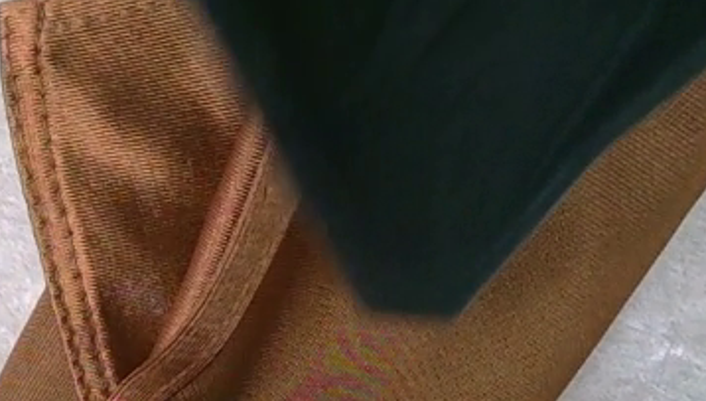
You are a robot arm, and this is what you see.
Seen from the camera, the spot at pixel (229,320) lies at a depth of 133 mm.
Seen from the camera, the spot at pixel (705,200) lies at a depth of 141 mm.
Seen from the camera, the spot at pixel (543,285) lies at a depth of 137 mm.
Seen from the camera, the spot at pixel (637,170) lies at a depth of 135 mm.
